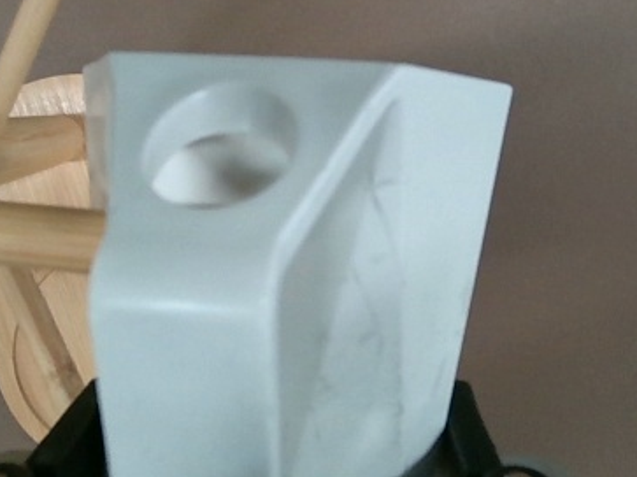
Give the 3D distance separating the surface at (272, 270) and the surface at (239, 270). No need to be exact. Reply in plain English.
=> Somewhere around 4mm.
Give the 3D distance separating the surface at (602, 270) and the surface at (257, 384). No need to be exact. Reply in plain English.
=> Somewhere around 371mm.
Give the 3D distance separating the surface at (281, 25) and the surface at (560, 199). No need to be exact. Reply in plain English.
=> Somewhere around 193mm.
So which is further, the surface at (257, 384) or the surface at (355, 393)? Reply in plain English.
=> The surface at (355, 393) is deeper.
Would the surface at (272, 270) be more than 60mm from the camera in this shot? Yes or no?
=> yes
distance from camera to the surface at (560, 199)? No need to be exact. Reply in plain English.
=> About 403mm from the camera.
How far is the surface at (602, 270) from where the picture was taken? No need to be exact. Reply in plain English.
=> About 415mm from the camera.
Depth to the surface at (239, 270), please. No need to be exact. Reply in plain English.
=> Maybe 87mm.
